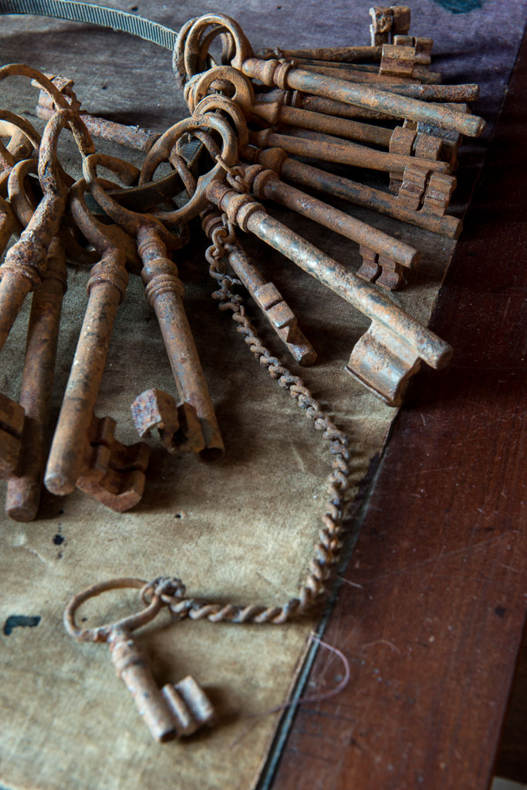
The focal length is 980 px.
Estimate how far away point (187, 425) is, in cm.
29.6
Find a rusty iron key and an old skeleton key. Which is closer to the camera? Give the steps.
Rusty iron key: pixel (77, 420), depth ≈ 27.9 cm
Old skeleton key: pixel (171, 308), depth ≈ 32.4 cm
Depths: 27.9 < 32.4
Closer to the camera: rusty iron key
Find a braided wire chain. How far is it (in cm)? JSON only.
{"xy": [310, 413], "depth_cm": 31.6}
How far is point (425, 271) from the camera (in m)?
0.360
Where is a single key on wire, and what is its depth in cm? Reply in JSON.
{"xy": [136, 666], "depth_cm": 26.1}
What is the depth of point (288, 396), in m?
0.326
